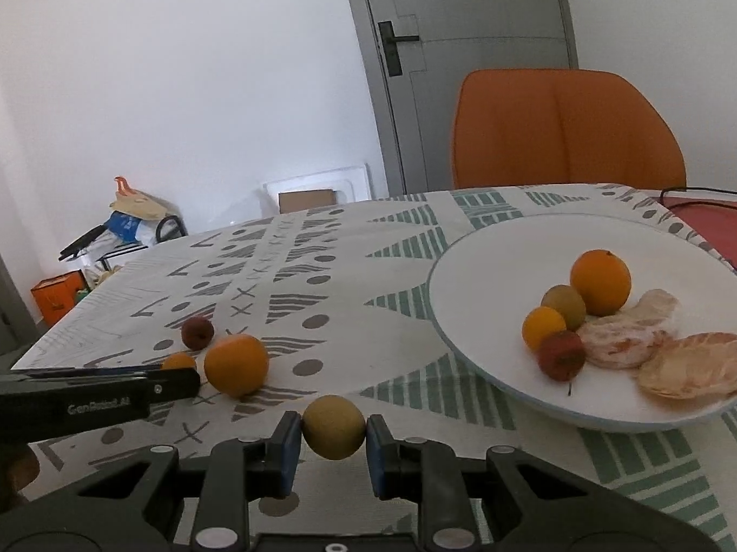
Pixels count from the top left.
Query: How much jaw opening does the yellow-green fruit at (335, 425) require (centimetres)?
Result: About 2.1 centimeters.
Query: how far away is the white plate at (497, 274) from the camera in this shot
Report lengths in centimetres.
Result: About 24.6 centimeters.
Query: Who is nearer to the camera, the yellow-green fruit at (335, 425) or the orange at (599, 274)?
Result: The yellow-green fruit.
